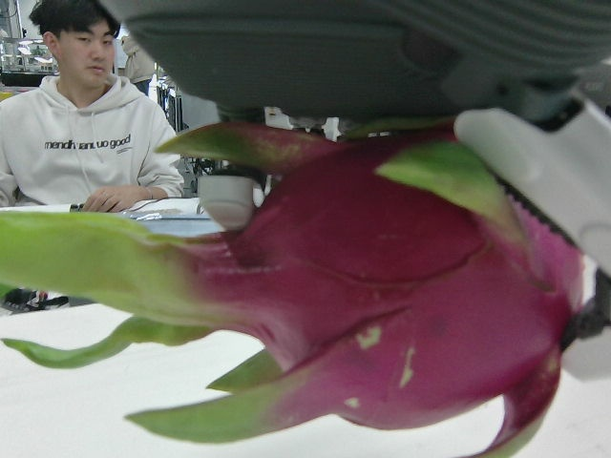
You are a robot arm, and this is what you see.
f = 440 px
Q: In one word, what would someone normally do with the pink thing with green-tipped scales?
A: Eat
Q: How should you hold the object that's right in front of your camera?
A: Gently, to avoid bruising it
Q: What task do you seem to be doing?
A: I seem to be gripping a dragon fruit over a white table, perhaps to pick it up or put it down.
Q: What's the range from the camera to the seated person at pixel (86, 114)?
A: ~132.4 centimetres.
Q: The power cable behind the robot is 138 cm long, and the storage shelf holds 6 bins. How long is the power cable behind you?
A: 138 cm
